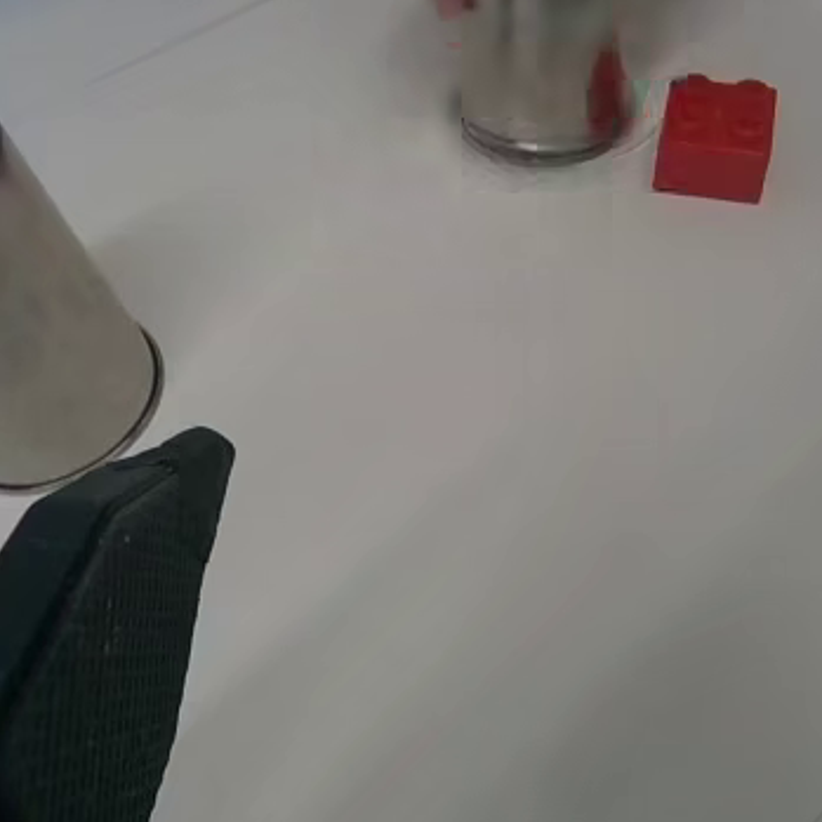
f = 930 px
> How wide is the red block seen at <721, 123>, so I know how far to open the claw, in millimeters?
about 30 millimeters
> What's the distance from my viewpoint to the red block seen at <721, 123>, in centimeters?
about 26.7 centimeters
